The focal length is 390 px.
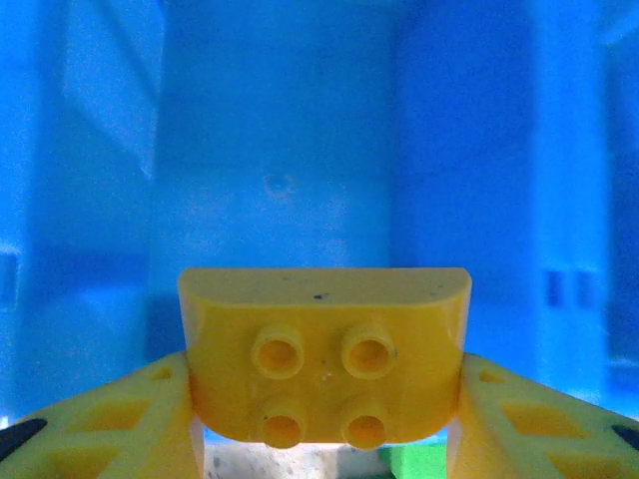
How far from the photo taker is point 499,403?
68mm

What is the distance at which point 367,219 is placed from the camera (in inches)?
8.48

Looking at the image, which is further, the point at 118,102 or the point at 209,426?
the point at 118,102

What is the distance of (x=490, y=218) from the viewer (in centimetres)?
13.2

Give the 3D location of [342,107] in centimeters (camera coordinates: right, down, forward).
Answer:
(1.3, -7.3, 21.6)

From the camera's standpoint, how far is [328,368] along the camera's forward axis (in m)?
0.074

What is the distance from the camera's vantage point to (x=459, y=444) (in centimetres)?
7.8

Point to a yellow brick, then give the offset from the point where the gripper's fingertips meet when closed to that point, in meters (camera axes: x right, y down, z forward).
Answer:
(324, 344), offset (0.000, -0.015, -0.021)

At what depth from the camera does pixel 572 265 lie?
0.370 feet

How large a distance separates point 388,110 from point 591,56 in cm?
11.3

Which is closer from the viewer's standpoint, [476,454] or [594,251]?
[476,454]

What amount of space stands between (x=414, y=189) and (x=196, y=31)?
0.140 meters

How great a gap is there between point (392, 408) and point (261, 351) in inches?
1.13

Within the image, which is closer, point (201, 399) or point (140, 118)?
point (201, 399)

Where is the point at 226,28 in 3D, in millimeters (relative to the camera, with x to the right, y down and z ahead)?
(-50, -112, 206)

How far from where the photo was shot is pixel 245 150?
0.204 m

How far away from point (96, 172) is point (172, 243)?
0.074m

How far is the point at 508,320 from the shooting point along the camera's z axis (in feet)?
0.394
